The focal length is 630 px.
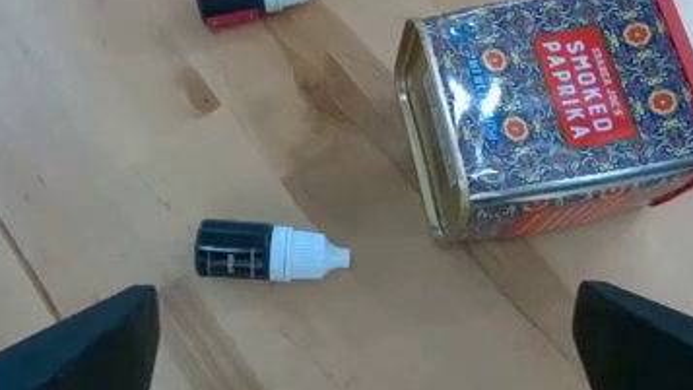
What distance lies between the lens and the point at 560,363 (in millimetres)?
206

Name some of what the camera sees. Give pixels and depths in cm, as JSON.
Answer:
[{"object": "paprika tin", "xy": [558, 109], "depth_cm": 18.5}]

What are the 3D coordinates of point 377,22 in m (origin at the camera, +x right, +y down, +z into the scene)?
(0.011, -0.065, 0.242)

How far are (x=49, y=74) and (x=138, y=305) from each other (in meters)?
0.169

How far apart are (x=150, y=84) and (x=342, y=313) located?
0.356 feet

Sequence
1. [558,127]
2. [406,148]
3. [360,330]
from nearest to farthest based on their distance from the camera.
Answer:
[558,127] → [360,330] → [406,148]

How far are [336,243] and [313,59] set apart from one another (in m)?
0.071

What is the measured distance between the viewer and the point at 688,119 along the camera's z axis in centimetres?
18.5

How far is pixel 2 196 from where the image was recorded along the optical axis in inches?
8.45

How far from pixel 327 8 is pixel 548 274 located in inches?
4.99

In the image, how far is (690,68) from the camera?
0.619ft

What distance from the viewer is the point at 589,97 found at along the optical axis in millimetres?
187

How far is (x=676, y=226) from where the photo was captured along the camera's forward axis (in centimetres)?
22.2

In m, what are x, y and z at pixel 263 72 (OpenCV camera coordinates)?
(-0.031, -0.045, 0.233)

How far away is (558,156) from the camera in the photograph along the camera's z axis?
0.592ft

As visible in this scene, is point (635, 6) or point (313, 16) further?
point (313, 16)

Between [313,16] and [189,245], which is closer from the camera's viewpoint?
[189,245]

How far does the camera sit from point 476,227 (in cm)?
19.1
